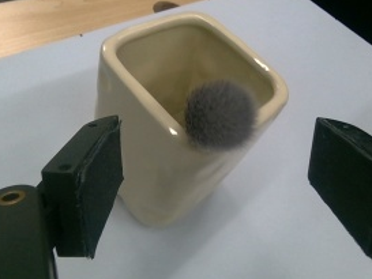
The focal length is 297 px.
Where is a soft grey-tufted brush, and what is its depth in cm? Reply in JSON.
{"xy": [219, 115], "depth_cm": 10.1}
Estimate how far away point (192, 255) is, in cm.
20.4
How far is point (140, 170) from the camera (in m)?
0.157
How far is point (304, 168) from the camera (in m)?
0.280
